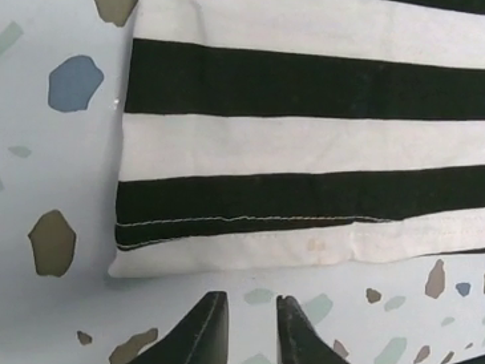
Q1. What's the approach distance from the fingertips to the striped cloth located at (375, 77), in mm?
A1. approx. 71 mm

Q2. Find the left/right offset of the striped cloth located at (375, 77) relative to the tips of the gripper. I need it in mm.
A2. 41 mm right

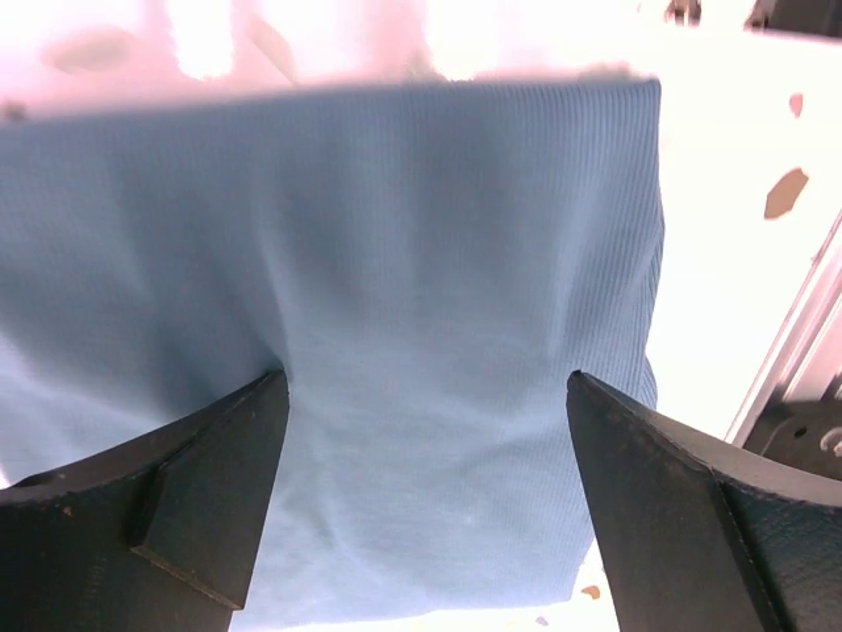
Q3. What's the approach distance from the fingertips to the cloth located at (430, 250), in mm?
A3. approx. 29 mm

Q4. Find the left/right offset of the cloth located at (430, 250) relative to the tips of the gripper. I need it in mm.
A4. 1 mm right

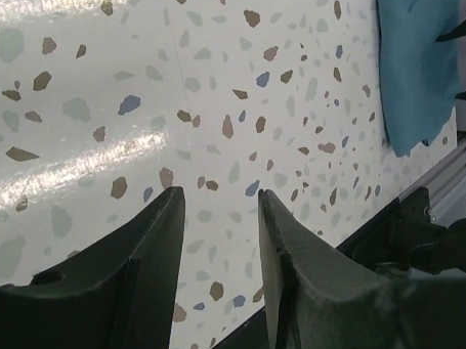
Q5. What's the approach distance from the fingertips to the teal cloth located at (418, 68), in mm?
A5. approx. 313 mm

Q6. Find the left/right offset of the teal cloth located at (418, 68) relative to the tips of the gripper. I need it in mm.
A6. 235 mm right

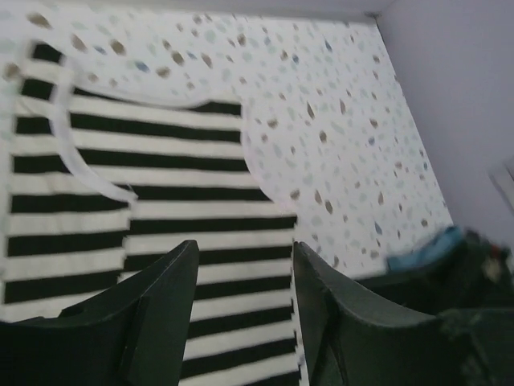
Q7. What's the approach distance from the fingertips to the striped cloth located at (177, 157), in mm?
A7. approx. 201 mm

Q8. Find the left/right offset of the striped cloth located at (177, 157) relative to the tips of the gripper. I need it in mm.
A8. 90 mm left

